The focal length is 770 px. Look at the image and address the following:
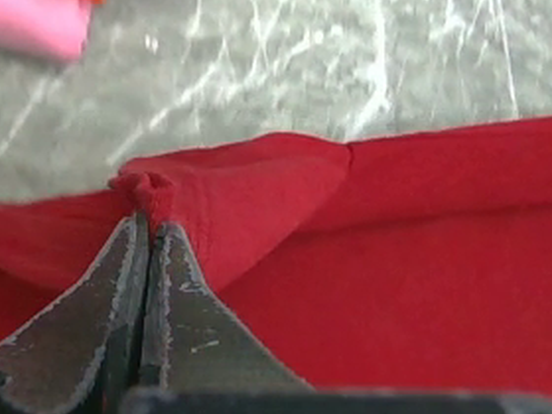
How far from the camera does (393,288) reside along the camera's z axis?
431 millimetres

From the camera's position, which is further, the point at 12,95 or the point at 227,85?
the point at 227,85

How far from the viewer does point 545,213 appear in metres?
0.506

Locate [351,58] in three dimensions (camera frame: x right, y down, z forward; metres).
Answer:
(0.043, -0.086, 0.446)

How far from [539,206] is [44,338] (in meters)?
0.458

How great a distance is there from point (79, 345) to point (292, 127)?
336mm

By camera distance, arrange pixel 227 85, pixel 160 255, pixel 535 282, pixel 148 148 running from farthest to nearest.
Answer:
pixel 535 282
pixel 227 85
pixel 148 148
pixel 160 255

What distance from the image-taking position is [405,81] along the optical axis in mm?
466

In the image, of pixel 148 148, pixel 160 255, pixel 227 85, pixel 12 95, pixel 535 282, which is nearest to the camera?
pixel 160 255

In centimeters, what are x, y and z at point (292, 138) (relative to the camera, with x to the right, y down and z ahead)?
(0.8, -3.5, 39.4)

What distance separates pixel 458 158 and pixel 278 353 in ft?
0.527

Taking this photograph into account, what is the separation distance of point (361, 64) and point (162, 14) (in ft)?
0.417

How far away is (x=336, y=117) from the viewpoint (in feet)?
1.417

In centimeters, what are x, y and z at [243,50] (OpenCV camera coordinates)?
(-1.8, -8.3, 40.4)

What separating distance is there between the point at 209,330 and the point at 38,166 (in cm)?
26.2

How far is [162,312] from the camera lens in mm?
98

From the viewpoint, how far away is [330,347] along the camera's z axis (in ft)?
1.322

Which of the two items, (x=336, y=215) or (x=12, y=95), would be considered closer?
(x=12, y=95)

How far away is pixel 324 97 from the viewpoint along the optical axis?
430mm

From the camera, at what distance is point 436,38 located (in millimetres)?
487

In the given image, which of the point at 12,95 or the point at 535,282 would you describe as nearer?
the point at 12,95

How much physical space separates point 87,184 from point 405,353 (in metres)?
0.196

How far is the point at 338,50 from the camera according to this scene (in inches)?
17.37
